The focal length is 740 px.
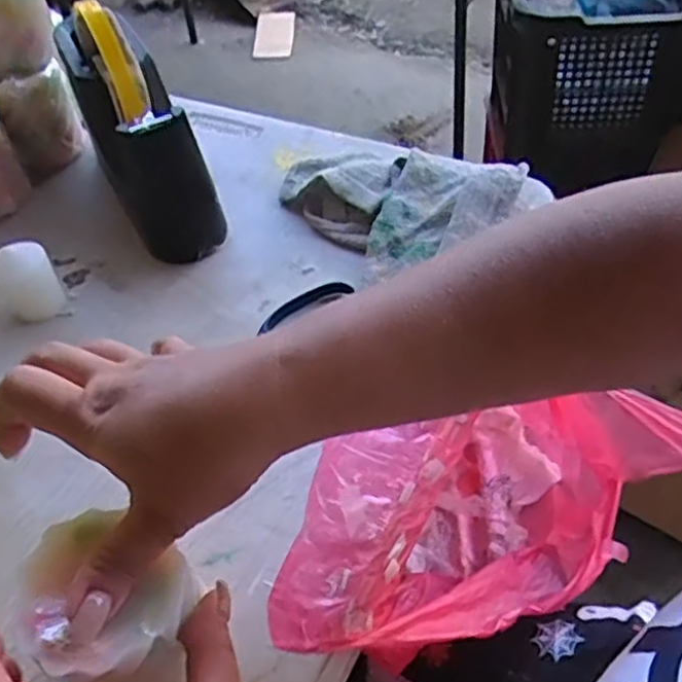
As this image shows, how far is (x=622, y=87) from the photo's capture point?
116.3cm

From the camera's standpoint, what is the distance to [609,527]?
468mm

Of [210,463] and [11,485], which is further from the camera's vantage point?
[11,485]

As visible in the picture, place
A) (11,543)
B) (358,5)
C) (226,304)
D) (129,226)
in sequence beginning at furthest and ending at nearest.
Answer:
(358,5) > (129,226) > (226,304) > (11,543)

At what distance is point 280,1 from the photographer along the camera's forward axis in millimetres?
2703

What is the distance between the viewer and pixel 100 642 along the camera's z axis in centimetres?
27.9

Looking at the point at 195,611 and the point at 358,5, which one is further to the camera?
the point at 358,5

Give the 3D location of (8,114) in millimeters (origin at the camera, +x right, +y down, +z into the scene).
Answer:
(-253, -171, 596)

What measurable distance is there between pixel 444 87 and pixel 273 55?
0.55 metres

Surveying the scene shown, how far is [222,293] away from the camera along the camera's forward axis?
520 mm

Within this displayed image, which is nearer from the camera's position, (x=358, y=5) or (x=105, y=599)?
(x=105, y=599)

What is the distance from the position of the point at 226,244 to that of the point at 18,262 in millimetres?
139

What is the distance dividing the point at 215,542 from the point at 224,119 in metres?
0.41

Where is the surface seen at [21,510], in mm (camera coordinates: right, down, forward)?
(-175, 94, 410)

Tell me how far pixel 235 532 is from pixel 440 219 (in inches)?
10.11

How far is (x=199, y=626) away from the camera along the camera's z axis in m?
0.29

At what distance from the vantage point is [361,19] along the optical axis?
2.60 meters

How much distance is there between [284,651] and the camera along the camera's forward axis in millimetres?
339

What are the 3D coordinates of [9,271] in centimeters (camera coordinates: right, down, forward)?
(-21.3, -4.4, 49.7)

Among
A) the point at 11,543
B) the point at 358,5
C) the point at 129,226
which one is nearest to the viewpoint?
the point at 11,543

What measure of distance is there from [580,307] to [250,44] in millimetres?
2386

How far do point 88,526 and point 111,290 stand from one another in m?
0.26

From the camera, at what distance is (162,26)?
265.0 centimetres
